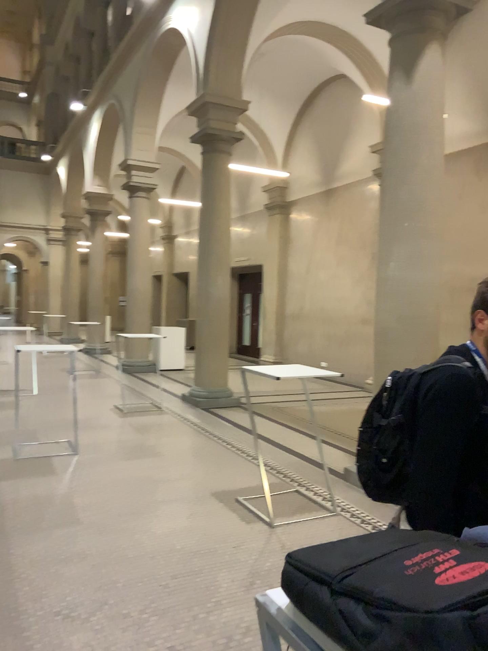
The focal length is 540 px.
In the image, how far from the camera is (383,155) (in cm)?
463

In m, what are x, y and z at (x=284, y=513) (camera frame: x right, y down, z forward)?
(0.32, 1.48, 4.11)

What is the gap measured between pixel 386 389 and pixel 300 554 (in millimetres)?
951

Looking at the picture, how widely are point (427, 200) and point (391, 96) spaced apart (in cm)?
95

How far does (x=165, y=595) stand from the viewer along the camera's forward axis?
9.69 ft

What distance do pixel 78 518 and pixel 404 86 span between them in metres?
4.29

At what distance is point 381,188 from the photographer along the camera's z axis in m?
4.65

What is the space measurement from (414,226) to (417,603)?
4212 mm

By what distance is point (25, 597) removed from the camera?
114 inches

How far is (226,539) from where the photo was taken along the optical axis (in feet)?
12.0

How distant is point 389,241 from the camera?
15.1 feet

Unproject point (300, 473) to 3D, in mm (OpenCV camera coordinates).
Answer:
(498, 1352, 4742)

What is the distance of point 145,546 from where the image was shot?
138 inches

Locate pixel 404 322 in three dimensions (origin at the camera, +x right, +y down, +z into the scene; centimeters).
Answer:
(136, 4, 459)

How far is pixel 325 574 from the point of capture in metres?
0.85

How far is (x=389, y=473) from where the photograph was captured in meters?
1.72

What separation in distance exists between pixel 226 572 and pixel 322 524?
982mm

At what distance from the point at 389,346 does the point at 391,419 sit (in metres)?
2.99
